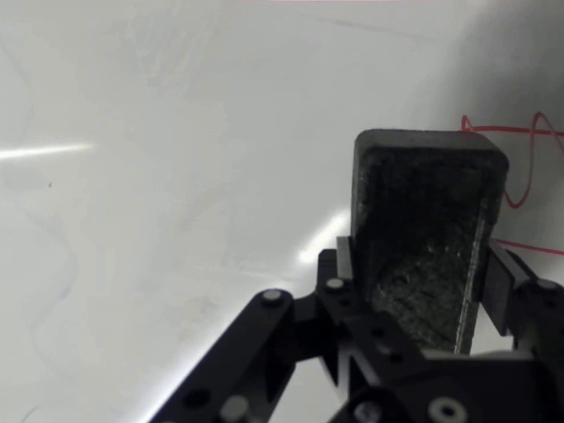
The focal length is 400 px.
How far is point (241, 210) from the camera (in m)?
0.243
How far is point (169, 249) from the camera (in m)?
0.262
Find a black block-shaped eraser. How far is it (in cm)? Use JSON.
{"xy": [429, 183], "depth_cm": 13.8}
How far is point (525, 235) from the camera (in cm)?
20.7
